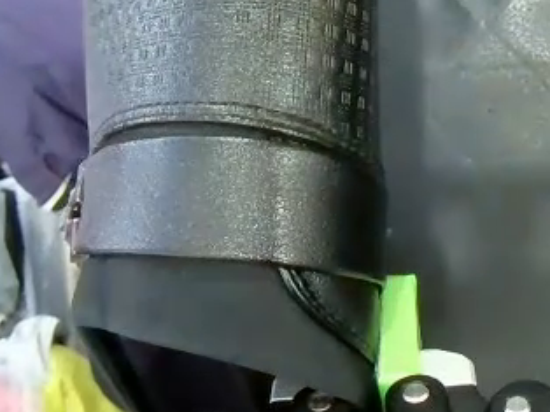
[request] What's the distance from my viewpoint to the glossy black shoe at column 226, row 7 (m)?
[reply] approx. 0.106 m
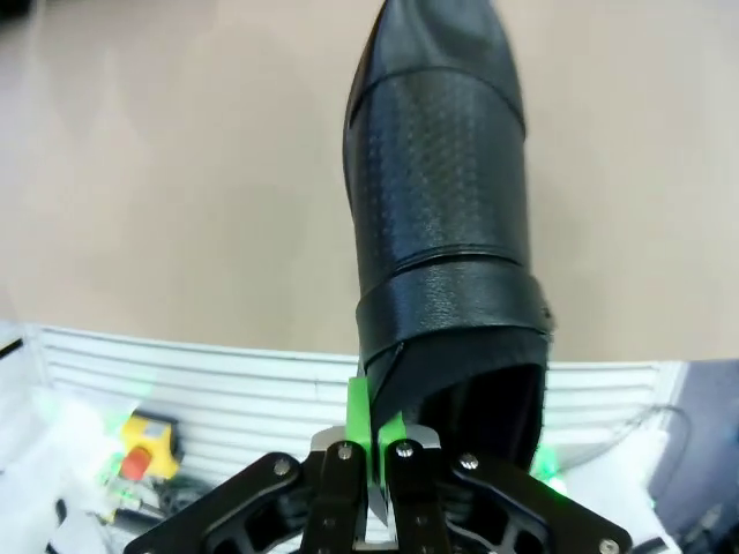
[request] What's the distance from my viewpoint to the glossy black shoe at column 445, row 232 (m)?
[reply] approx. 0.123 m
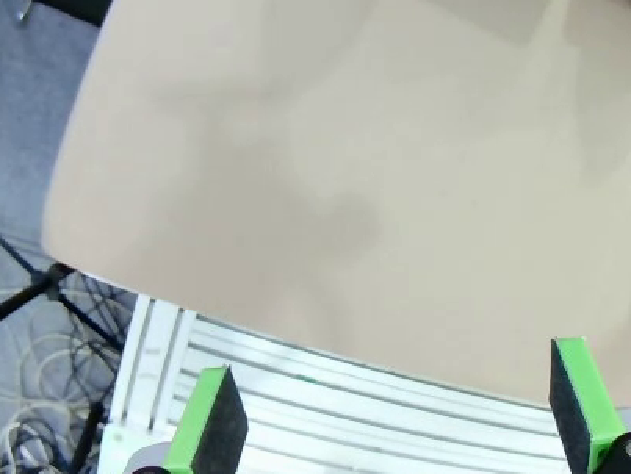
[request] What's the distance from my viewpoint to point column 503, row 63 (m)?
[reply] approx. 0.398 m
